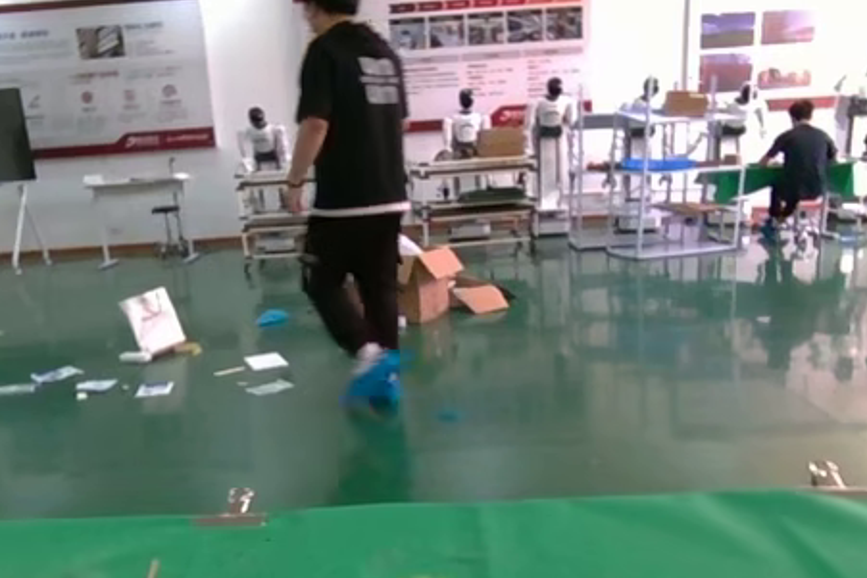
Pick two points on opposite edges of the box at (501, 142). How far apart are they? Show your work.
Actual size ≈ 45.7 cm
Edges: (477, 142), (525, 142)
Size in pixels = 525 − 477 = 48 px
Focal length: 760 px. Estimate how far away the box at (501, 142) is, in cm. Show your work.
Depth = focal length × actual size / size in pixels = 760 × 45.7 / 48 = 723.6 cm
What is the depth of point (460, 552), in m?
0.67
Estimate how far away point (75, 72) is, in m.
6.71
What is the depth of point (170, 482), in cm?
271.9
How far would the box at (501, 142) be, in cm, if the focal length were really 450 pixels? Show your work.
Depth = focal length × actual size / size in pixels = 450 × 45.7 / 48 = 428.4 cm
